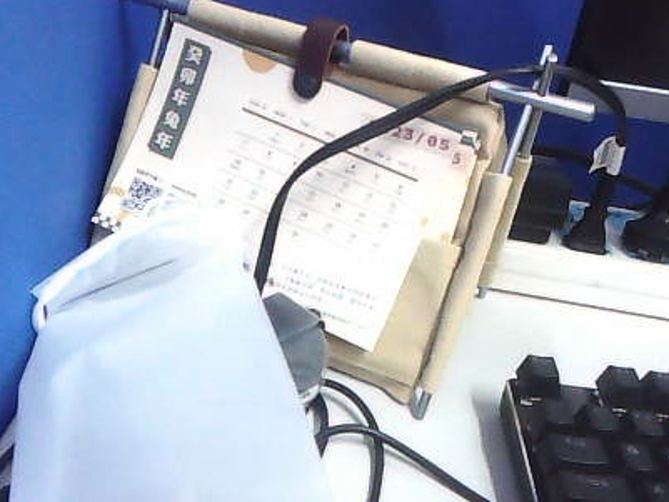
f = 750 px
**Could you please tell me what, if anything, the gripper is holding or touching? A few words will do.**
No gripper clearly visible

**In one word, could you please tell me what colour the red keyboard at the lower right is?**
Black

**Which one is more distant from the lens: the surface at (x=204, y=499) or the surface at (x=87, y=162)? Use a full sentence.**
Between the surface at (x=204, y=499) and the surface at (x=87, y=162), the object deeper in the scene is the surface at (x=87, y=162).

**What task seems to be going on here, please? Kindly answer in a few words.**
Unclear; just viewing a desk

